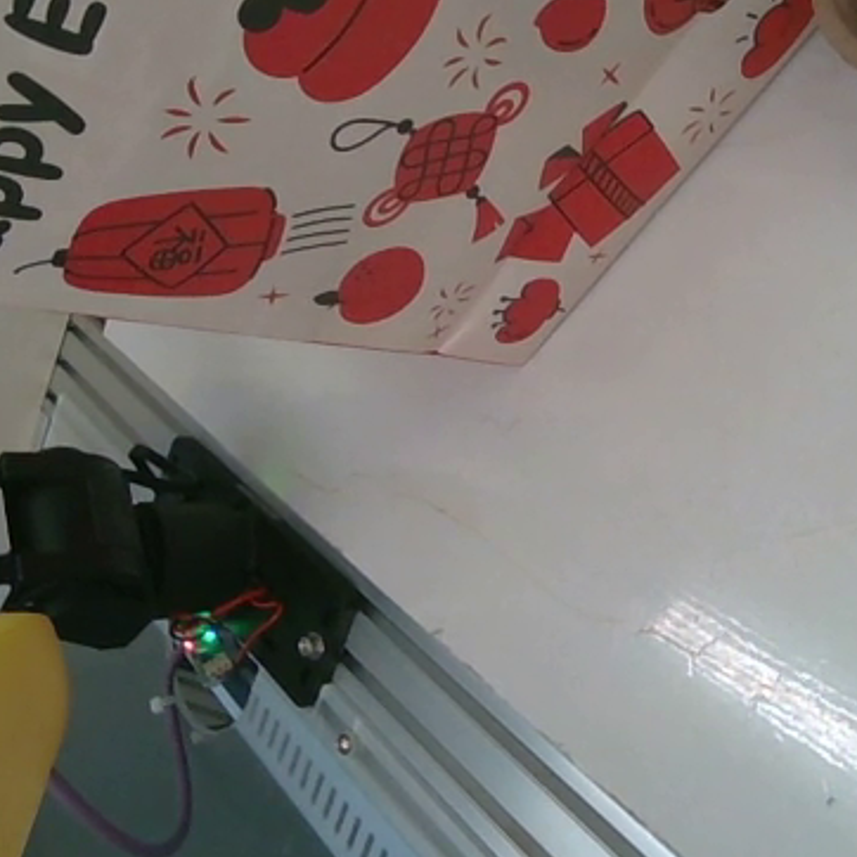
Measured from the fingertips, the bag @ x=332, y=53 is 18.7 centimetres away.
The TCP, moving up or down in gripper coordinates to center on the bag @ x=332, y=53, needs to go 2.9 centimetres up.
